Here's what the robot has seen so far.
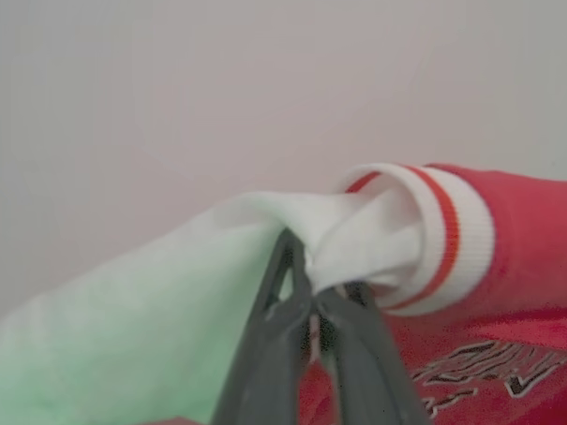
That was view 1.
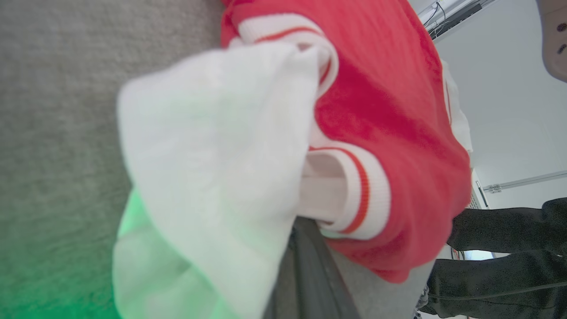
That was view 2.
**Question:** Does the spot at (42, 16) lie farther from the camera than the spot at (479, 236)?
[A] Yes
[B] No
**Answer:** B

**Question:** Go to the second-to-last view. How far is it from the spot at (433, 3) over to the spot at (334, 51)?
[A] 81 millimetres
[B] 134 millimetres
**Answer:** A

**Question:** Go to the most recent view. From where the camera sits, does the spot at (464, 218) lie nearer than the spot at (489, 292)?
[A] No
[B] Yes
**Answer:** A

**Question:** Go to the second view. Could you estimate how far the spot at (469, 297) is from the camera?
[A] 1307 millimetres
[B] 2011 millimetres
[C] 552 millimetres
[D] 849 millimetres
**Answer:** C

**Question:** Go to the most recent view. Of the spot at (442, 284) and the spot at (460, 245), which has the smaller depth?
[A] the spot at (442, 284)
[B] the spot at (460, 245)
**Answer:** A

